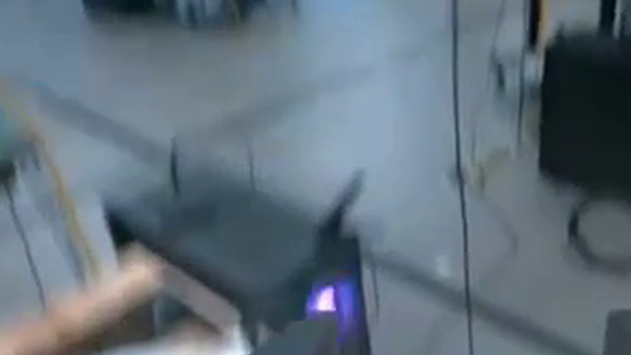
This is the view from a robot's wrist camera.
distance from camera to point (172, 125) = 11.7 ft.
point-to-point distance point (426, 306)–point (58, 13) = 14.2 ft.
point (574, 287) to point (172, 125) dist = 7.2 ft.
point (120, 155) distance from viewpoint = 10.9 ft.
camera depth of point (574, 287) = 6.8 ft.
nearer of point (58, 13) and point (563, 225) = Point (563, 225).
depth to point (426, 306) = 6.9 ft.
